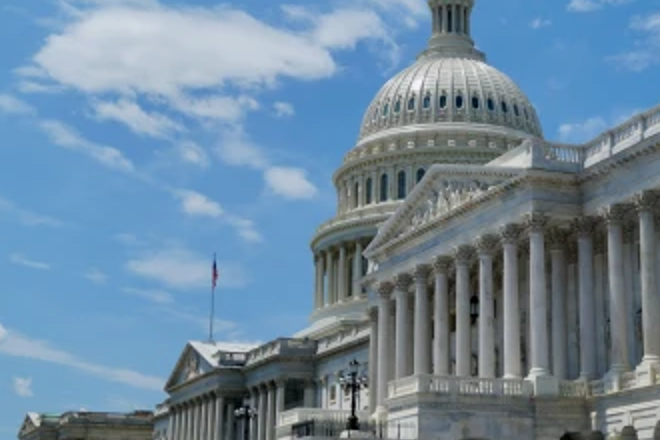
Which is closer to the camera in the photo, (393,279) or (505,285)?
(505,285)

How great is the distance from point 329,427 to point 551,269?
14.7m

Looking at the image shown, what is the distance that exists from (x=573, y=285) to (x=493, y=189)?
6764 mm

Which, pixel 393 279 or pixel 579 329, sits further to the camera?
pixel 393 279

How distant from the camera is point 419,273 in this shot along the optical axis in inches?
3003

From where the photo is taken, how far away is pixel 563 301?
66.2m

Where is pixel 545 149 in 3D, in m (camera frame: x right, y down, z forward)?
(11.13, -3.65, 64.03)

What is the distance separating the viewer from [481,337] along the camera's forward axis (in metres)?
66.5

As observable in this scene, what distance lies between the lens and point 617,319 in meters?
59.1

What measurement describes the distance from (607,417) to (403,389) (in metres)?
9.65

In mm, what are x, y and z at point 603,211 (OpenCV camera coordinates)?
(13527, -408, 61125)

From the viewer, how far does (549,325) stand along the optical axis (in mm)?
66806

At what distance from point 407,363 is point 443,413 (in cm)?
1962

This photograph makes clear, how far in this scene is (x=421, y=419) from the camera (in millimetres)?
56639

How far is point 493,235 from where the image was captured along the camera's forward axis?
2628 inches

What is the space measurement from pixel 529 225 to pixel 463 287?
8.08 metres

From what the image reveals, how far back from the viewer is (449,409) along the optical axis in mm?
57628

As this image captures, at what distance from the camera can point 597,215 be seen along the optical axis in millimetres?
62000

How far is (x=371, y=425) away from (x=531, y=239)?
54.2 ft

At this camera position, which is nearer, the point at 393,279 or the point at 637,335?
the point at 637,335

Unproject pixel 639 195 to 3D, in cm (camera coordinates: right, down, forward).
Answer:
(1453, -114, 5782)
